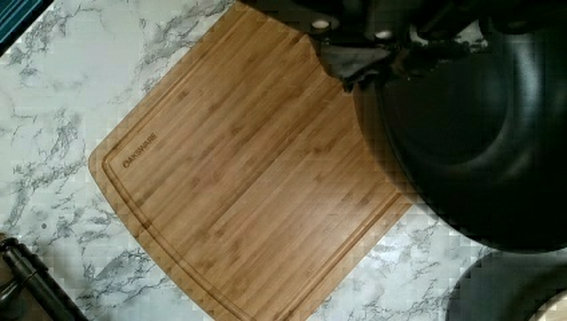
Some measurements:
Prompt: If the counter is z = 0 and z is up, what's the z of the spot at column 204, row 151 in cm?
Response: 2.0 centimetres

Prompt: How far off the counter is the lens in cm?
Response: 45.9 centimetres

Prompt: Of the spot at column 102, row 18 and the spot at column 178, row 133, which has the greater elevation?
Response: the spot at column 178, row 133

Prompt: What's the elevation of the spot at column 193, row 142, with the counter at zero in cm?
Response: 2.0 centimetres

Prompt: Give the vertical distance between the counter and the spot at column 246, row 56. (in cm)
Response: 1.7 centimetres

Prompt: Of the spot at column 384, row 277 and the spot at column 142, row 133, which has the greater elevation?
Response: the spot at column 142, row 133

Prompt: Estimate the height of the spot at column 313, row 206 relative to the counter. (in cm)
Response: 1.7 centimetres

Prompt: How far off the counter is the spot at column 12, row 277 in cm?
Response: 7.6 centimetres

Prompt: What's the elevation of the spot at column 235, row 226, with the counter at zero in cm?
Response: 2.0 centimetres

